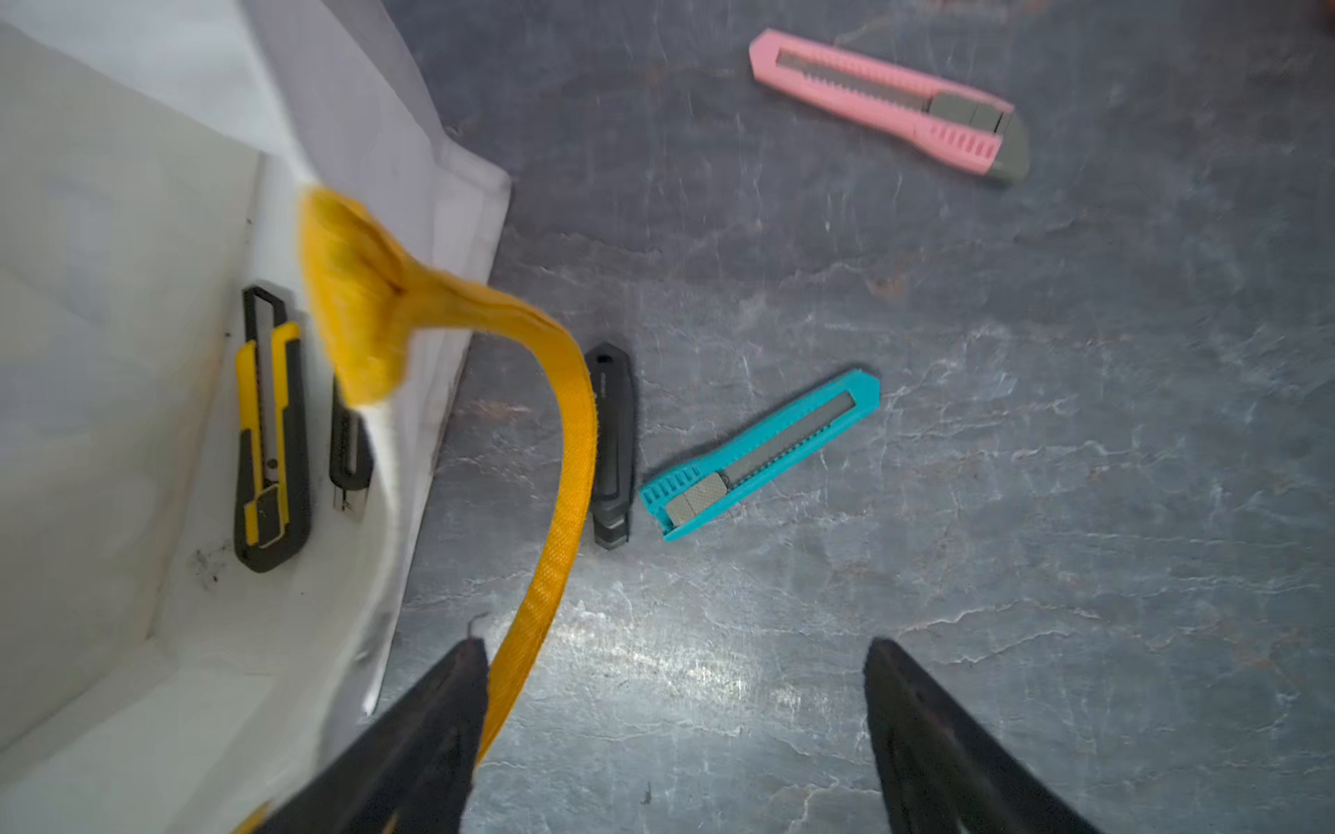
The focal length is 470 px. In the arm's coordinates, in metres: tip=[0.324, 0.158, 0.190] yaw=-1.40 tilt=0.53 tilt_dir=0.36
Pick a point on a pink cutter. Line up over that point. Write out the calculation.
Pink cutter: at (948, 117)
Where the gripper would land: (703, 524)
Gap right in the image ≈ 0.130 m
Gap up in the image ≈ 0.207 m
Image right, in the arm's axes = (cos(yaw), sin(yaw)) = (cos(-1.40), sin(-1.40)) = (0.170, -0.985)
Image up, in the arm's axes = (-sin(yaw), cos(yaw)) = (0.985, 0.170)
Move = gap right × image right + gap up × image up = 0.130 × (0.170, -0.985) + 0.207 × (0.985, 0.170) = (0.226, -0.093) m
New position = tip + move = (0.324, 0.158) + (0.226, -0.093) = (0.550, 0.065) m
Length of the move = √(0.226² + (-0.093)²) = 0.244 m
Already lined up (within 0.02 m)? 0.244 ≥ 0.02, so no
